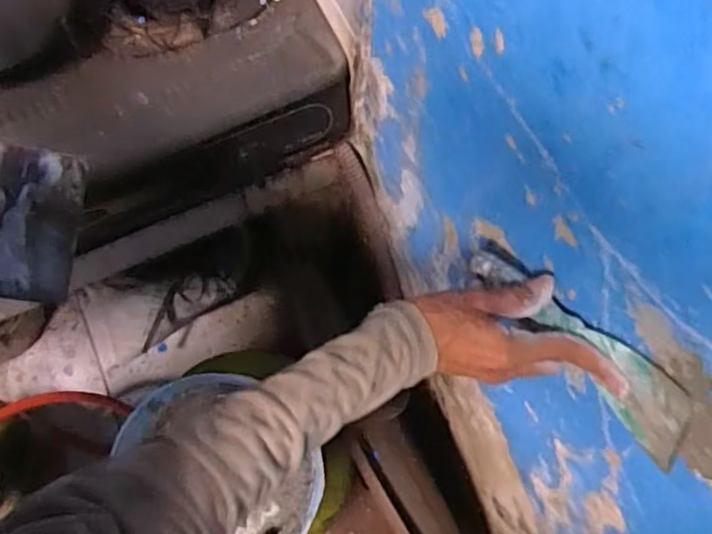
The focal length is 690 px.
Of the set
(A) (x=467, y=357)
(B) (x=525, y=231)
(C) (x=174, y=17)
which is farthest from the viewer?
(C) (x=174, y=17)

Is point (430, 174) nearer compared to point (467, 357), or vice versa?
point (467, 357)

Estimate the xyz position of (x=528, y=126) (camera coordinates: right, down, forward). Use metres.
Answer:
(0.117, -0.096, 0.475)

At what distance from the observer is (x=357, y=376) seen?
1.492 feet

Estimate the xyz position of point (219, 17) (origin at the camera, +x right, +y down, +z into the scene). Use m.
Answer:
(-0.153, -0.279, 0.767)

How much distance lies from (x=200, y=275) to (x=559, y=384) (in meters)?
0.883

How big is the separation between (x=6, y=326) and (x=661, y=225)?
1.177 m

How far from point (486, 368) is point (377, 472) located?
366mm

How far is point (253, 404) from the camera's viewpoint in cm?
43.8

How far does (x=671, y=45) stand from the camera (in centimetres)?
32.7

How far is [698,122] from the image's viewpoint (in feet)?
1.078

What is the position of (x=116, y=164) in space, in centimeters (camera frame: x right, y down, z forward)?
(-25.2, -10.8, 71.7)

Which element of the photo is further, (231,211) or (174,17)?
(231,211)

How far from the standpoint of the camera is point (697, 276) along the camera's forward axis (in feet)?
1.230

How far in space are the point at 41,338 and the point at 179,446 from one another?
1.119 meters

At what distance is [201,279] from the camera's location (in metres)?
1.340

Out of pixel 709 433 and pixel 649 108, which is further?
pixel 709 433

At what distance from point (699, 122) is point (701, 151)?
0.014 m

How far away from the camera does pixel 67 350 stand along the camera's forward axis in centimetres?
138.4

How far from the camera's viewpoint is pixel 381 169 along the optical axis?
85.5cm

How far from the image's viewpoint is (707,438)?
0.421 m

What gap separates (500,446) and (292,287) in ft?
2.137

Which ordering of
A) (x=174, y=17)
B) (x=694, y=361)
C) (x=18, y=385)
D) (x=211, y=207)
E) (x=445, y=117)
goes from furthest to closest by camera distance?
(x=18, y=385) → (x=211, y=207) → (x=174, y=17) → (x=445, y=117) → (x=694, y=361)
